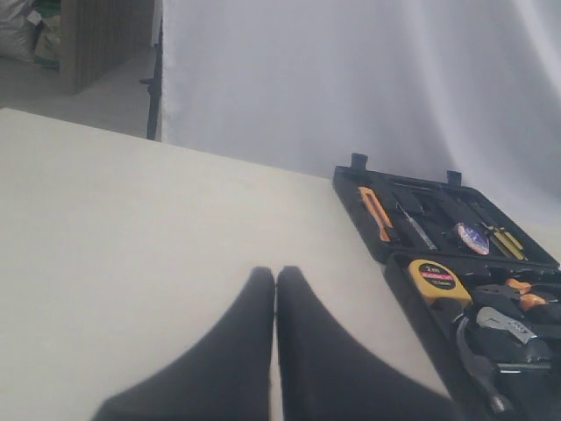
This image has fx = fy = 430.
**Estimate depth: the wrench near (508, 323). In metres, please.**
Somewhere near 0.371 meters.

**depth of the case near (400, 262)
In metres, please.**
Approximately 0.446 meters.

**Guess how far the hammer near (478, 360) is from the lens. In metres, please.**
0.333 meters or so.

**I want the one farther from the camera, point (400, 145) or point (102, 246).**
Probably point (400, 145).

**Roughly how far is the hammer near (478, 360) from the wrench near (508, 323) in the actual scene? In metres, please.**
Around 0.060 meters.

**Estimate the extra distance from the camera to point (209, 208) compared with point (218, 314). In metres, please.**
Roughly 0.139 meters.

